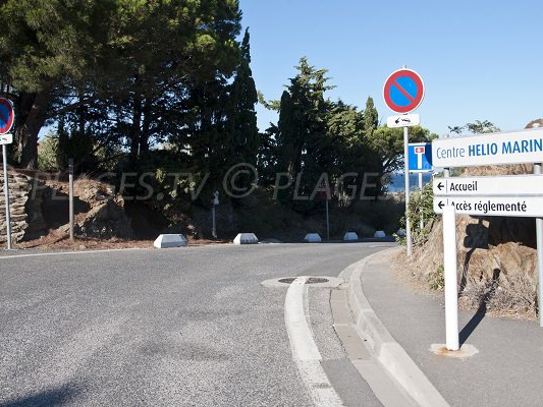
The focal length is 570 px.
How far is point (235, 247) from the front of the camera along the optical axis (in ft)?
52.0

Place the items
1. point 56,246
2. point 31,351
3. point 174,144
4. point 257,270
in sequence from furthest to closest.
point 174,144 > point 56,246 > point 257,270 > point 31,351

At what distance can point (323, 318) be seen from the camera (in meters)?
6.71

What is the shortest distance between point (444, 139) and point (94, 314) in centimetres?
442

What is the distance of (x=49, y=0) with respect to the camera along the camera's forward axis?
47.1 ft

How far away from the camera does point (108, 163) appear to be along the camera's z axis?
21.6m

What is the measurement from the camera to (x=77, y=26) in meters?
15.1

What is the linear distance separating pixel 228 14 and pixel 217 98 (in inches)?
138

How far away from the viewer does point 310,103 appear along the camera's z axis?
119ft

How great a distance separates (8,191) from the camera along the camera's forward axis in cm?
1456

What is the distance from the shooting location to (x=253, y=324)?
639 cm

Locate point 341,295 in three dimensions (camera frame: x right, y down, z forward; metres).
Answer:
(1.02, 1.34, 8.25)

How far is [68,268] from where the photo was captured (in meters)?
10.3

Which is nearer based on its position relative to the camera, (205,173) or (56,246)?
(56,246)

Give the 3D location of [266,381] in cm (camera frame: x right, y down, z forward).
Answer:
(-4, 142, 455)

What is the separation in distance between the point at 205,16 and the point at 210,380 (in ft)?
54.2

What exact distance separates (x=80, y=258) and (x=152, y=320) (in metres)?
5.70

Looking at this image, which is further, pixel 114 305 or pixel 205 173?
pixel 205 173

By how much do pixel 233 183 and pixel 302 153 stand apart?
11.9 metres

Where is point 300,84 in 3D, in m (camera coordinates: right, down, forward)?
(1.82, -7.57, 36.29)

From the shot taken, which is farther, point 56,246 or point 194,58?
point 194,58

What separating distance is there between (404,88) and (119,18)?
973 cm

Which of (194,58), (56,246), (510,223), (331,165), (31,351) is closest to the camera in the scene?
(31,351)
